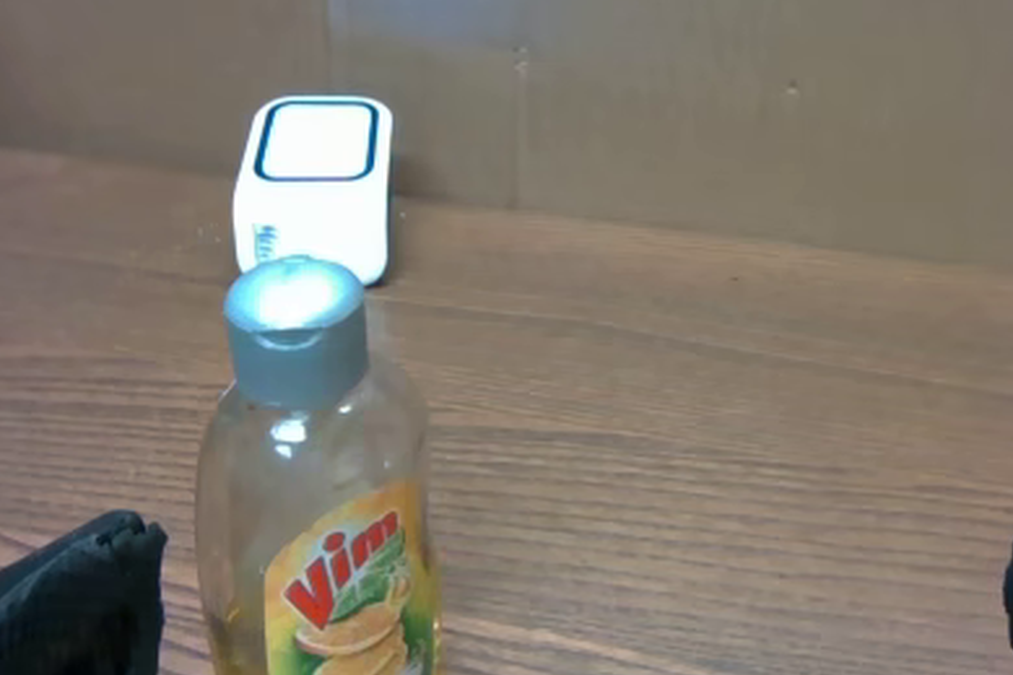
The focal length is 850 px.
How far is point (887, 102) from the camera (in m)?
0.57
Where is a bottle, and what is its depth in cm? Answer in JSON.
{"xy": [315, 554], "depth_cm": 20.5}
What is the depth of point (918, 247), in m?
0.61
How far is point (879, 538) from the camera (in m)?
0.36
